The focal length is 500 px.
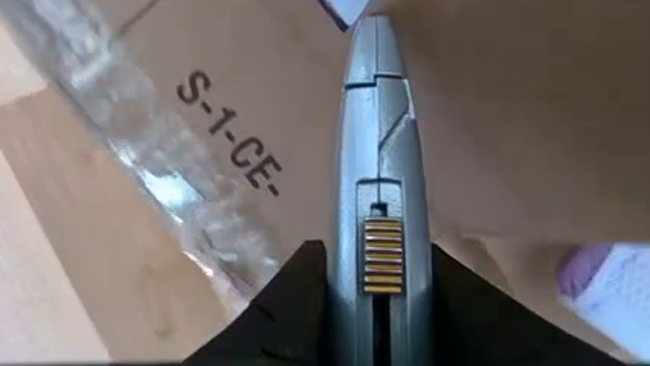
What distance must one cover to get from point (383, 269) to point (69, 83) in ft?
0.49

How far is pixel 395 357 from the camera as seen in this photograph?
0.07 m

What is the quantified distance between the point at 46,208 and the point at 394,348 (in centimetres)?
15.1

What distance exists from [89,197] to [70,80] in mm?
42

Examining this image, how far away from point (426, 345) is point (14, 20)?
18.1cm

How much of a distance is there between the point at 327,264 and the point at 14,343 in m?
0.14

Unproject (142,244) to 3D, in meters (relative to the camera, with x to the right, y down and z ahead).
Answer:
(-0.067, 0.023, 0.180)

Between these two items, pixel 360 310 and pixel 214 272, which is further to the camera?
pixel 214 272

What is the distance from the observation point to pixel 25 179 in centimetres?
17.4

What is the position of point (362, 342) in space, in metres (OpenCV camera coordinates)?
(0.005, 0.023, 0.072)

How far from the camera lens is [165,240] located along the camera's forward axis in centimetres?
18.2

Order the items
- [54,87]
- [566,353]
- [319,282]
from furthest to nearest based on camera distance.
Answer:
[54,87] → [319,282] → [566,353]

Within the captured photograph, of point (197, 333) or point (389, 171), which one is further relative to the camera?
point (197, 333)

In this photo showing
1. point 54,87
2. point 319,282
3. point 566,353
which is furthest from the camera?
point 54,87

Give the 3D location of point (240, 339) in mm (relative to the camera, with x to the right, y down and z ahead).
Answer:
(-11, 20, 63)

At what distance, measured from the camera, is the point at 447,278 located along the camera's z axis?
0.08 meters

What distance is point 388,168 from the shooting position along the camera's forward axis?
85mm

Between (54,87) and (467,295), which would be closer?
(467,295)

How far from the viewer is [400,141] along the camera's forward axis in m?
0.09

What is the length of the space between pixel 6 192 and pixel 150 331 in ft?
0.23

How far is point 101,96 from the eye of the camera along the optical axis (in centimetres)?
17.2

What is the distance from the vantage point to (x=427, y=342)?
0.07 meters

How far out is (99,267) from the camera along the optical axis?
0.583ft
